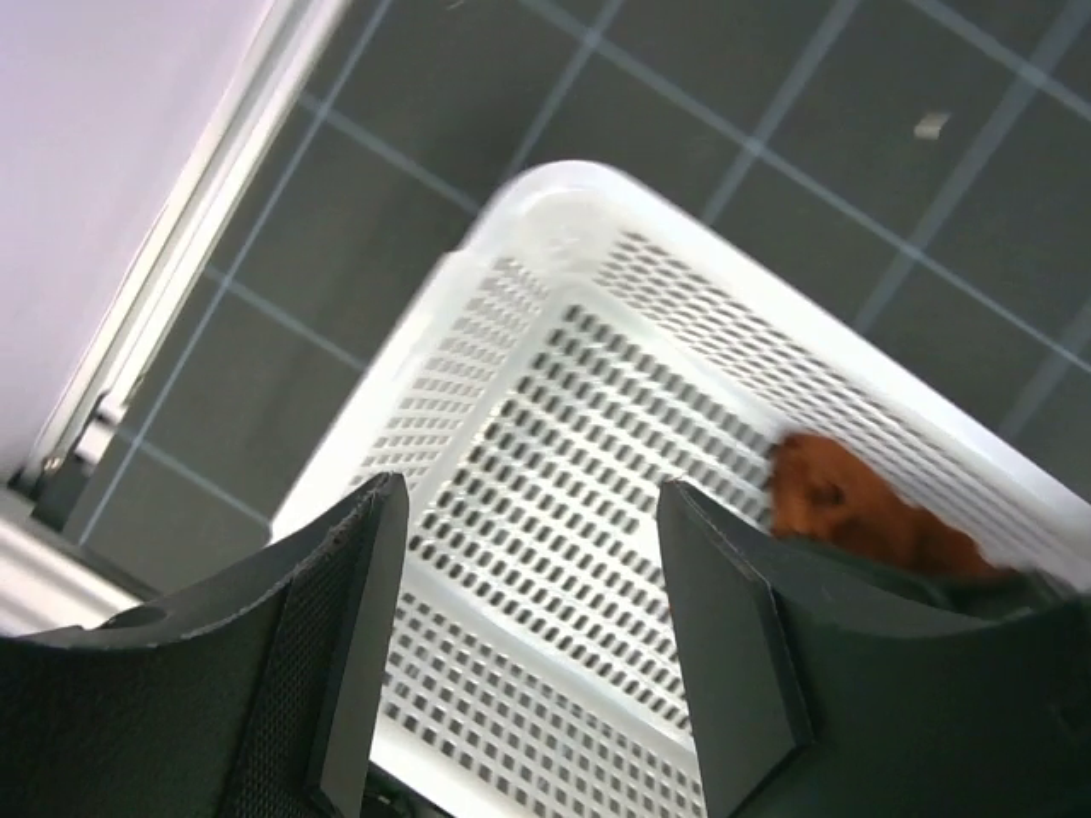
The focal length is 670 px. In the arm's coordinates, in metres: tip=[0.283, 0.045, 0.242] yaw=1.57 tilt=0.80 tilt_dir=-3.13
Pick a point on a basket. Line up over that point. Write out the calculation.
Basket: at (597, 350)
Going straight down, the gripper lands at: (544, 415)
Offset right in the image ≈ 0.029 m
Offset up in the image ≈ 0.036 m
Image right, in the arm's axes = (cos(yaw), sin(yaw)) = (cos(1.57), sin(1.57)) = (0.001, 1.000)
Image up, in the arm's axes = (-sin(yaw), cos(yaw)) = (-1.000, 0.001)
Move = offset right * image right + offset up * image up = 0.029 * (0.001, 1.000) + 0.036 * (-1.000, 0.001) = (-0.036, 0.029) m
Target = tip + move = (0.283, 0.045) + (-0.036, 0.029) = (0.247, 0.074) m
Distance to move = sqrt((-0.036)^2 + 0.029^2) = 0.046 m
Lined up before moving (within 0.02 m)? 0.046 >= 0.02, so no
